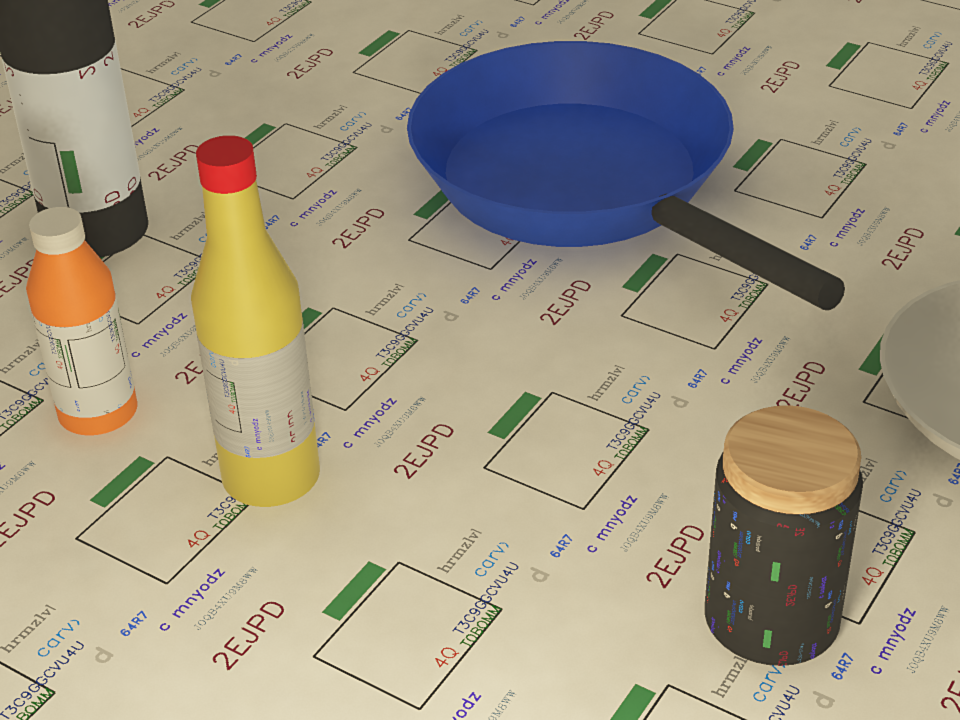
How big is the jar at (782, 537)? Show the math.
Physical span ≈ 14.0 cm
Edges: (768, 664), (797, 406)
Span in the image = √((797 − 768)² + (664 − 406)²) = 260 px
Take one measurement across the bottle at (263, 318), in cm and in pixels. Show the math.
Physical span ≈ 5.8 cm
Edges: (196, 327), (301, 314)
Span in the image = √((301 − 196)² + (327 − 314)²) = 106 px
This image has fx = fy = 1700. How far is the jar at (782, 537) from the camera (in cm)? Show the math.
Depth = focal length × physical span ÷ span in the image = 1700 × 14.0 ÷ 260 = 91.5 cm
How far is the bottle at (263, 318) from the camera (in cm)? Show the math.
Depth = focal length × physical span ÷ span in the image = 1700 × 5.8 ÷ 106 = 93.0 cm
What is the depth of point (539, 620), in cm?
93.8
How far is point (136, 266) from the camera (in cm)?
120.3
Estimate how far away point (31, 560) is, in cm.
98.4
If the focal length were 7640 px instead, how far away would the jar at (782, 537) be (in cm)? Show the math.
Depth = focal length × physical span ÷ span in the image = 7640 × 14.0 ÷ 260 = 411.4 cm
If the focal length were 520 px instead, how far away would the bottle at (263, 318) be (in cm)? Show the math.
Depth = focal length × physical span ÷ span in the image = 520 × 5.8 ÷ 106 = 28.5 cm
